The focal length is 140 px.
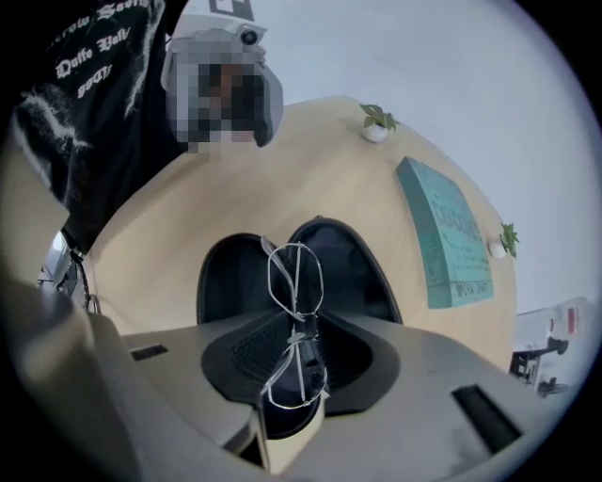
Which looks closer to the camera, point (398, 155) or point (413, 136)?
point (398, 155)

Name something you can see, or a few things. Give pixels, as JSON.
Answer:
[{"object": "open glasses case", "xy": [221, 274]}]

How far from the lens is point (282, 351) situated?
0.093m

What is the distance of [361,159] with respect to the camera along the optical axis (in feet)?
0.773

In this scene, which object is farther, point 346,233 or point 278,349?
point 346,233

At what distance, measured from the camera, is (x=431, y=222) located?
0.155m

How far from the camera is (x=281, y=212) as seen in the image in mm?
166

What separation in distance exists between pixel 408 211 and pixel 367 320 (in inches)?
8.04

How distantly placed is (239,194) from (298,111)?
325mm

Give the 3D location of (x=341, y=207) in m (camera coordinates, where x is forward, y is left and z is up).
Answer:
(0.180, -0.053, 0.040)

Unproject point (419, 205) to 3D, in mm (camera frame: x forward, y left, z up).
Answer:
(178, -182, 49)

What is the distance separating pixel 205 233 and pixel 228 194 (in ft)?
0.196

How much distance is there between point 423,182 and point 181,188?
1.249 ft

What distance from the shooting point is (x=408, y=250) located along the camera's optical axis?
16.6 cm

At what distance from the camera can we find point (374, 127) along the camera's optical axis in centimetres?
23.5

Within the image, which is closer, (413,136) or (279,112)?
(279,112)

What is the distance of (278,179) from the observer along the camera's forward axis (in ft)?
0.618

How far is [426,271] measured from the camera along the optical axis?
0.151 meters
